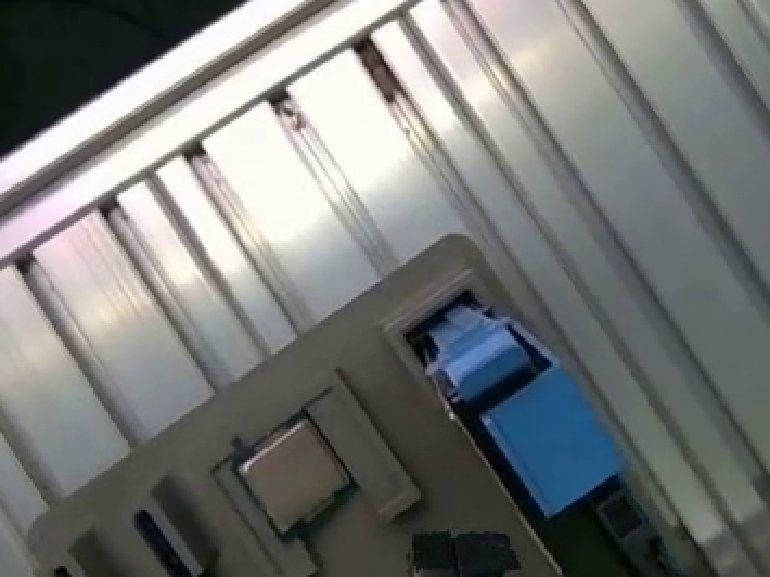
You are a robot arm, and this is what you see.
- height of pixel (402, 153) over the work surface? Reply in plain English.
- Pixel (402, 153) is 0.0 cm above the work surface.
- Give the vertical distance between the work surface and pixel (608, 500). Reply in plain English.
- Relative to the work surface, the height of pixel (608, 500) is 15.6 cm.
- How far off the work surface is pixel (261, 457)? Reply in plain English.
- Measured up from the work surface, pixel (261, 457) is at 1.9 cm.
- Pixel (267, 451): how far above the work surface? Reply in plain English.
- Measured up from the work surface, pixel (267, 451) is at 1.9 cm.
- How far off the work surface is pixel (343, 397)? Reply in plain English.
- Measured up from the work surface, pixel (343, 397) is at 2.0 cm.
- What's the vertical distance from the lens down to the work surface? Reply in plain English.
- The lens's height over the work surface is 34.4 cm.
